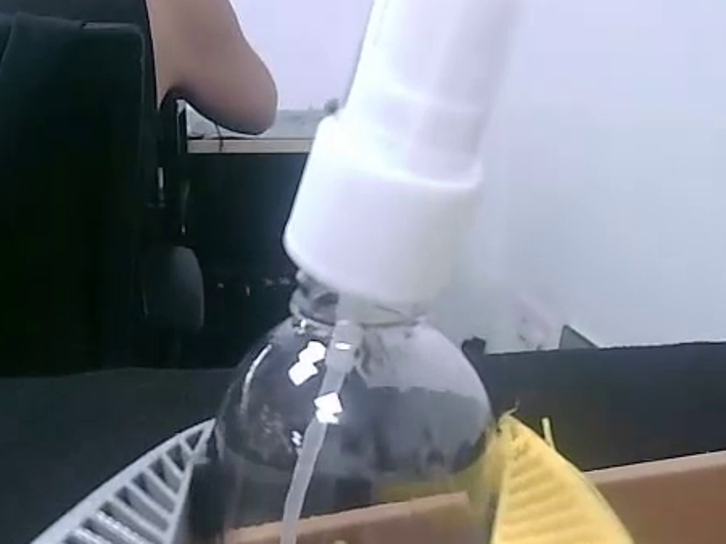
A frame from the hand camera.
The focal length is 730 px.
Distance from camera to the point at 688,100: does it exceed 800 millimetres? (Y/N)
Y

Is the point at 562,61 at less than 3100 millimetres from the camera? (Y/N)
Y

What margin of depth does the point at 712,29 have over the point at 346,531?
916 millimetres

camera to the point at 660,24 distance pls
1114 millimetres

